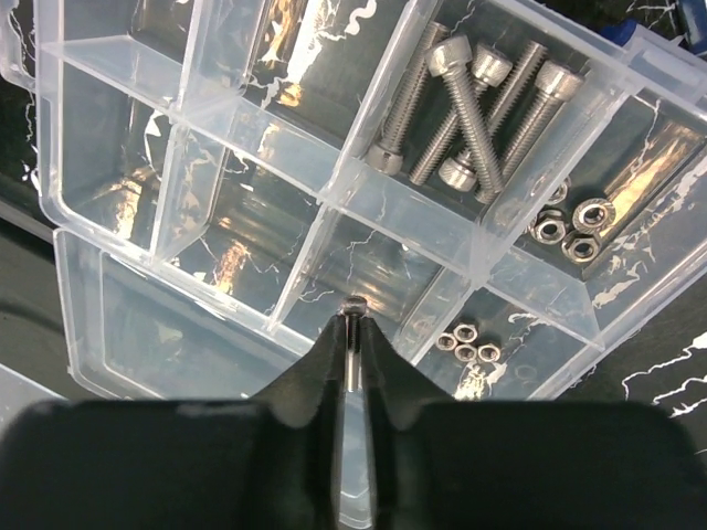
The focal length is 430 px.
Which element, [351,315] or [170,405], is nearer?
[170,405]

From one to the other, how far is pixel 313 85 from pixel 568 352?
0.421 ft

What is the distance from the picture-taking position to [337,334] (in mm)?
127

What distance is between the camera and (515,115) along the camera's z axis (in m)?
0.136

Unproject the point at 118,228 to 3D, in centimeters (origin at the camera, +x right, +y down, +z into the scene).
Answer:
(-9.8, -1.7, 17.7)

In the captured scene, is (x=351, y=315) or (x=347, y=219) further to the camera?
(x=347, y=219)

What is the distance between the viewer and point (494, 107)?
0.133 m

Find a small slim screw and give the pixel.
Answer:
(354, 351)

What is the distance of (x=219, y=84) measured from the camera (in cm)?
14.3

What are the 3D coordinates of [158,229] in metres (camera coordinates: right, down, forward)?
(-0.071, -0.014, 0.153)

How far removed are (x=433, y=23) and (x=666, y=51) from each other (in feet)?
0.198

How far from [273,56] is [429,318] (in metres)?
0.114

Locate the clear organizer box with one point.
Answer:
[331,201]

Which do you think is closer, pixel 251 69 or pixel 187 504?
pixel 187 504

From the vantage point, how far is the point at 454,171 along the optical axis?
144mm

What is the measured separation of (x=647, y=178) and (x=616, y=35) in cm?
5.4

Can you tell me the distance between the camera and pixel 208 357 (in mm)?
244

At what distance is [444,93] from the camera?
0.138 m

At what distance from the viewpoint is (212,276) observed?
0.204 meters
